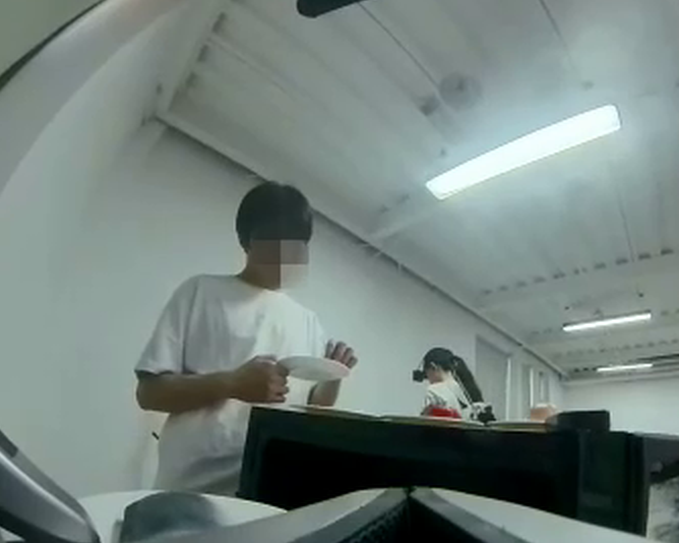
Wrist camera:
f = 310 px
Depth comparison of the point at (314, 121) and the point at (373, 379): the farther is the point at (373, 379).
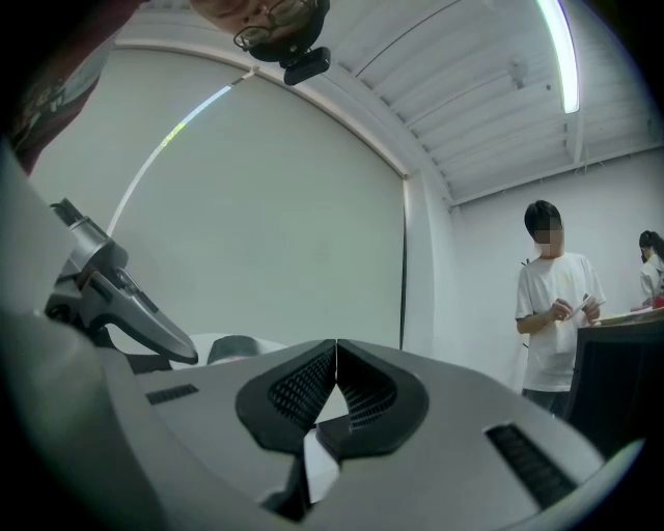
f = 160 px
Depth comparison of the point at (452, 219) and the point at (398, 324): the farther is the point at (452, 219).
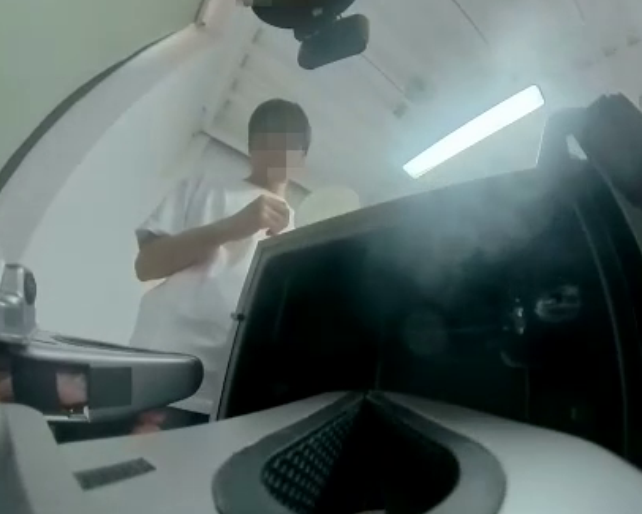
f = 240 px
Depth comparison of the point at (177, 176) and the point at (410, 100): the farther is the point at (177, 176).
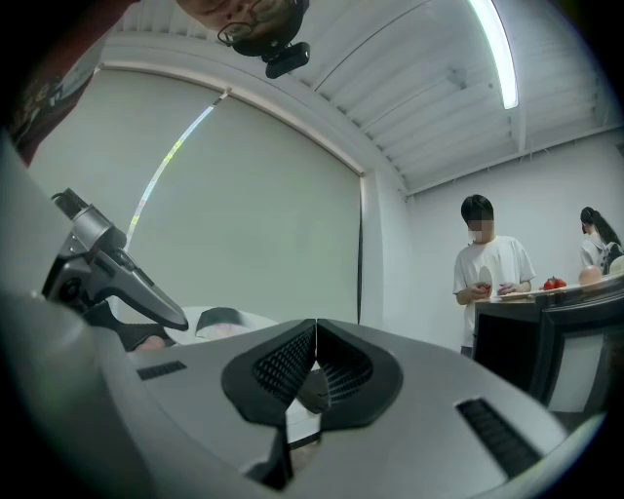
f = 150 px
Depth comparison of the point at (356, 221) and the point at (299, 142): the farther is the point at (356, 221).
